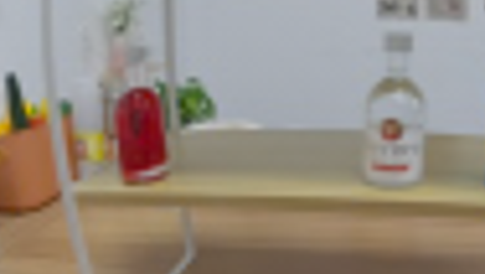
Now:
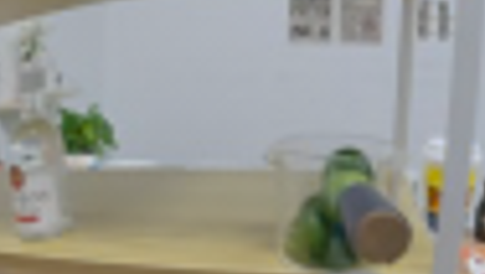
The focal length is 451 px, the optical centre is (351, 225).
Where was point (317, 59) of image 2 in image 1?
[404, 35]
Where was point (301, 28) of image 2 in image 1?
[389, 4]
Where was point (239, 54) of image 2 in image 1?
[328, 29]
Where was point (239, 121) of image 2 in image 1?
[328, 95]
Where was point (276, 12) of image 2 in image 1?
out of view
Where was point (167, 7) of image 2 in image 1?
out of view
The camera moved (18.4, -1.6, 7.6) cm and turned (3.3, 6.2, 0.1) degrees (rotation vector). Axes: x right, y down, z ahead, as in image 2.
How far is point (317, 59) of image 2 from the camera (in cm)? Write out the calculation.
Same point in image 1: (404, 35)
Lens distortion: too large to triangulate
Depth ≈ 190.3 cm
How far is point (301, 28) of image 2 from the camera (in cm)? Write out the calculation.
Same point in image 1: (389, 4)
Lens distortion: too large to triangulate
Depth ≈ 184.9 cm
